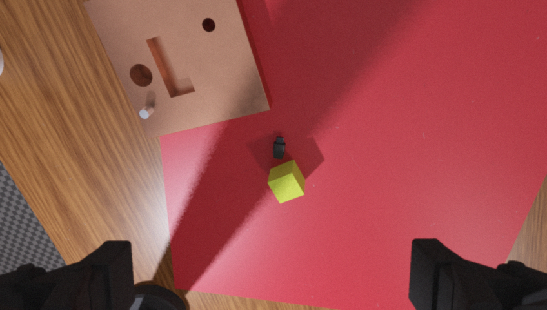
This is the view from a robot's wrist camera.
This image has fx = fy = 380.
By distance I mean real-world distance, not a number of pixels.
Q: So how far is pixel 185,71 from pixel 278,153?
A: 126 mm
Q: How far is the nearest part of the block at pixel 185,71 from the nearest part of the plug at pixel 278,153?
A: 37 mm
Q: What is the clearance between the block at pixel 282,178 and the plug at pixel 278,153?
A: 8 mm
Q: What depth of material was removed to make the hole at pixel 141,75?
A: 22 mm
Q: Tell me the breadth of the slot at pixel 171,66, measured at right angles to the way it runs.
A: 27 mm
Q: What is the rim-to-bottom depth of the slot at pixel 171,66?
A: 12 mm
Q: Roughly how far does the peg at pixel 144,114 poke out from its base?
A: 13 mm
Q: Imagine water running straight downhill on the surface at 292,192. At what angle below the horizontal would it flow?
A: 0°
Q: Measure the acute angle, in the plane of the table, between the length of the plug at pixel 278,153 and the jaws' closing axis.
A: 85°
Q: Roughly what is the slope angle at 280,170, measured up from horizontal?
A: 90°
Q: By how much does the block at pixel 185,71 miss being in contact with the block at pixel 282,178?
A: 69 mm
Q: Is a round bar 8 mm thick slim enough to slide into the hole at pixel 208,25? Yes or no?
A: Yes
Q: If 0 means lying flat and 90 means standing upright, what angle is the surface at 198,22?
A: 1°
